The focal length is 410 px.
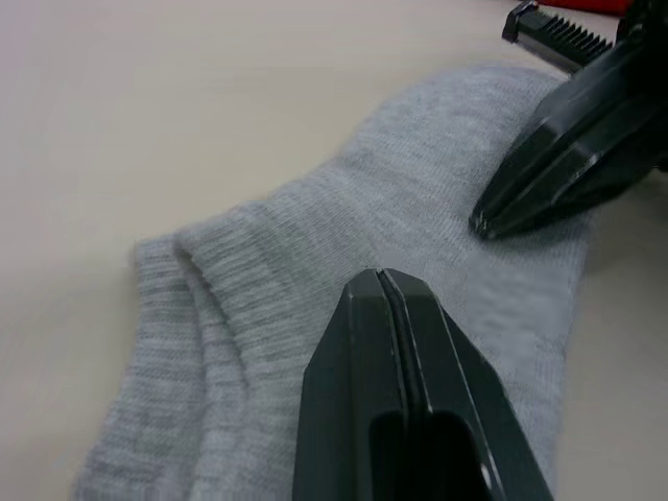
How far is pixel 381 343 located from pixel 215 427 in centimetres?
3.3

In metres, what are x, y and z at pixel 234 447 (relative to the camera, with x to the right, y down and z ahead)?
(-0.017, 0.034, 0.071)

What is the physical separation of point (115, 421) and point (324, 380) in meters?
0.044

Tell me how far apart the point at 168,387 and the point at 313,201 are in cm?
5.6

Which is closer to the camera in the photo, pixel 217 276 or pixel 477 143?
pixel 217 276

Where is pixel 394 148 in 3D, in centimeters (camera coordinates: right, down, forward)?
(1.9, -3.2, 13.1)

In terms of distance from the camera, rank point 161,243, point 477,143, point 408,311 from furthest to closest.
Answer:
point 477,143 > point 161,243 > point 408,311

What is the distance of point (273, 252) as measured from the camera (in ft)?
0.311

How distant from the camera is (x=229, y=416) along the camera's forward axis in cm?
7.3

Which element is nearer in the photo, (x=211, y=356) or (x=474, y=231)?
(x=211, y=356)

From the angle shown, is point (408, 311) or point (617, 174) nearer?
point (408, 311)

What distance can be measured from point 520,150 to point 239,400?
97mm

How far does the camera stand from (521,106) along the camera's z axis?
0.503ft

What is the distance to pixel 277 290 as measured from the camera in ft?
0.296

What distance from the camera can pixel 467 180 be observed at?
0.127 m

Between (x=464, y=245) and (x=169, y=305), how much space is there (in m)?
0.076

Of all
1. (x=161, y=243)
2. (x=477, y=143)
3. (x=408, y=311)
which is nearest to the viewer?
(x=408, y=311)

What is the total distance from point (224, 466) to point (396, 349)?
3.5 centimetres

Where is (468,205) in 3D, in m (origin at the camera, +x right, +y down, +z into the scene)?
(0.040, -0.013, 0.122)

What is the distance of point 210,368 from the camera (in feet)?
0.258

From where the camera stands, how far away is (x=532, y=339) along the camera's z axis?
98 millimetres

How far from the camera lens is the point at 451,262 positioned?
10.8 centimetres

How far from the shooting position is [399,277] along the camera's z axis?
0.081m
